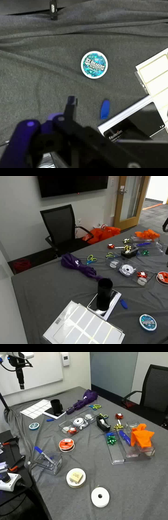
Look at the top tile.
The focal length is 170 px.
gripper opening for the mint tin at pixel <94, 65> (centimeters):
7.6
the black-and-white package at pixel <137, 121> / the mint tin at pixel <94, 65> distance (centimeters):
21.9
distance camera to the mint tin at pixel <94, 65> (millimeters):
477
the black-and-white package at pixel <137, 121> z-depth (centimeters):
52.6
